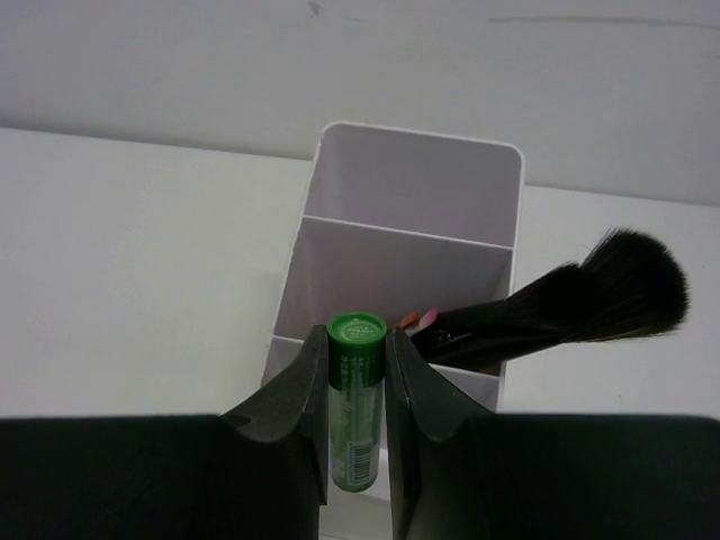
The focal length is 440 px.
- Find the depth of the surface at column 624, row 199.
[A] 655 mm [B] 407 mm
- [B]
- Tell me if the tube at pixel column 357, row 444 is nearer to the camera than 200 mm.
[A] Yes [B] No
- [A]
- Is it the surface at column 306, row 416 or the surface at column 692, row 46 that's farther from the camera?
[A] the surface at column 692, row 46 [B] the surface at column 306, row 416
- [A]
- The surface at column 230, row 86 is it farther from camera than the surface at column 380, row 277?
[A] No [B] Yes
- [B]
- Relative to the camera, is the surface at column 361, row 269 farther off than the surface at column 160, row 19?
[A] No [B] Yes
- [A]
- Estimate the real-world distance between the tube at pixel column 357, row 444 and the surface at column 380, row 277.
[A] 90 mm [B] 34 mm [C] 147 mm [D] 55 mm
- [A]
